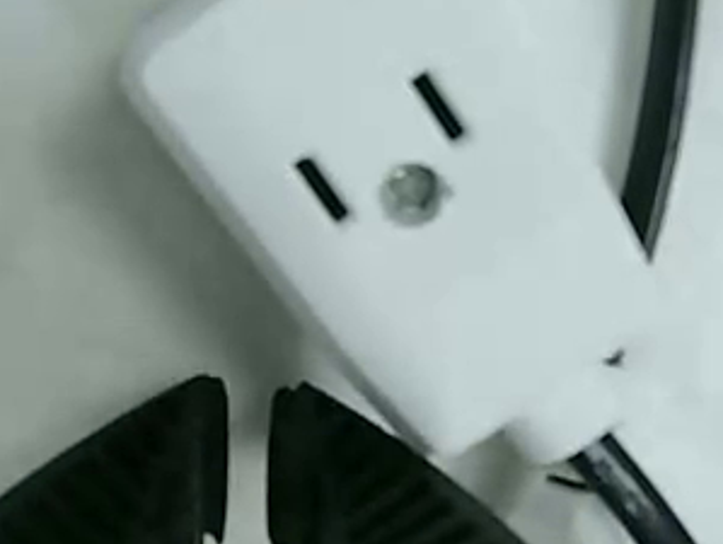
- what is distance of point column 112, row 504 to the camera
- Approximately 4.3 in.
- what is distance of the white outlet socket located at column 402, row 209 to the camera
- Approximately 4.5 in.
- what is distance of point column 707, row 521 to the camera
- Approximately 5.7 in.
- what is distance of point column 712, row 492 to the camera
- Approximately 5.6 in.
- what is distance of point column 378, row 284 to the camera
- Approximately 4.5 in.
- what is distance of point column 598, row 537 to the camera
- Approximately 5.9 in.
